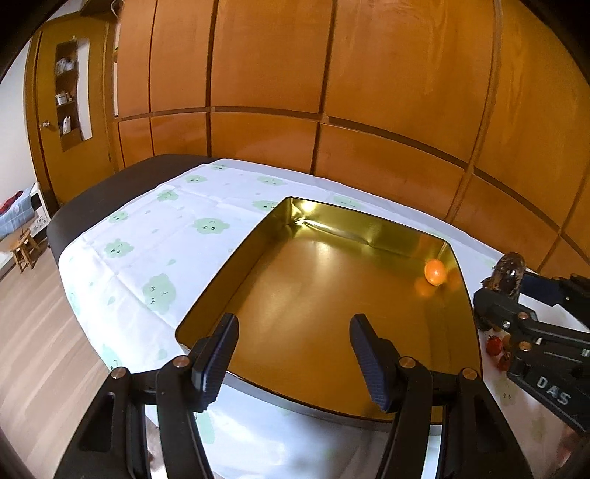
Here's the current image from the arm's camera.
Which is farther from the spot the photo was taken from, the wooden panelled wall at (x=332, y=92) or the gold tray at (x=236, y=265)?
wooden panelled wall
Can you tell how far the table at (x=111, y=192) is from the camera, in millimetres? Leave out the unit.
459
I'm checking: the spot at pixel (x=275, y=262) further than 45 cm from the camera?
No
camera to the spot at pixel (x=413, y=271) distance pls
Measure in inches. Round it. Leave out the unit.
13
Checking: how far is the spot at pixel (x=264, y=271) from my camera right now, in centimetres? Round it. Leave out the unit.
29
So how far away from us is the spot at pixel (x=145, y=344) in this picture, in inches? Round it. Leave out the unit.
8
